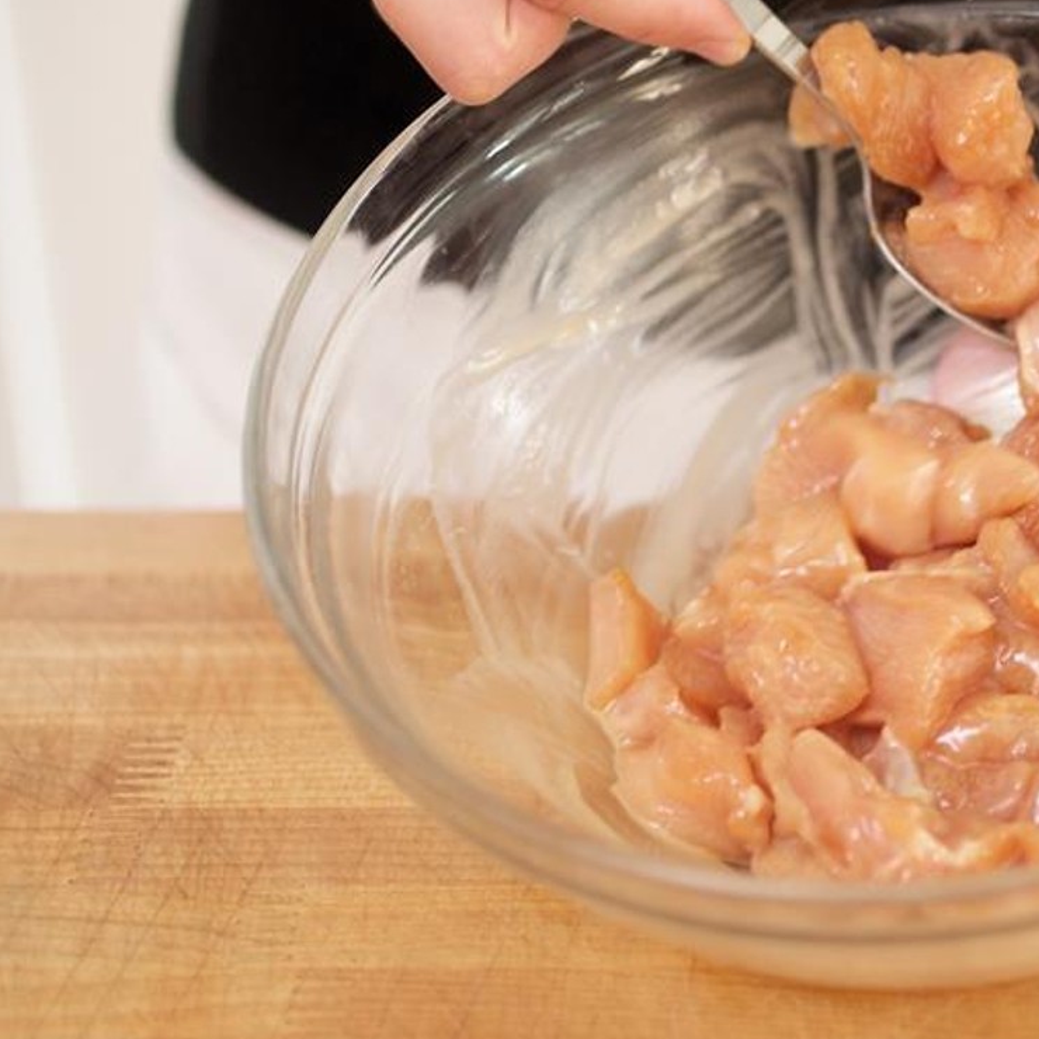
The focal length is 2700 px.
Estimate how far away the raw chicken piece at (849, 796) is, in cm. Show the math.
Edge pixels: (765, 735), (939, 867)
Real size ≈ 4.1 cm
Size in the image = √((939 − 765)² + (867 − 735)²) = 218 px
Distance = focal length × real size ÷ size in the image = 2700 × 4.1 ÷ 218 = 50.8 cm
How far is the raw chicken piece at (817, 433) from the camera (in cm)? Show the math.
Edge pixels: (846, 375), (783, 505)
Real size ≈ 3.3 cm
Size in the image = √((846 − 783)² + (505 − 375)²) = 144 px
Distance = focal length × real size ÷ size in the image = 2700 × 3.3 ÷ 144 = 61.9 cm
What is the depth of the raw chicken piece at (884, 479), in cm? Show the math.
Edge pixels: (889, 426), (889, 558)
Real size ≈ 2.9 cm
Size in the image = 558 − 426 = 132 px
Distance = focal length × real size ÷ size in the image = 2700 × 2.9 ÷ 132 = 59.3 cm
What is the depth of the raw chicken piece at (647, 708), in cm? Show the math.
Edge pixels: (613, 749), (681, 696)
Real size ≈ 1.8 cm
Size in the image = √((681 − 613)² + (749 − 696)²) = 86 px
Distance = focal length × real size ÷ size in the image = 2700 × 1.8 ÷ 86 = 56.5 cm
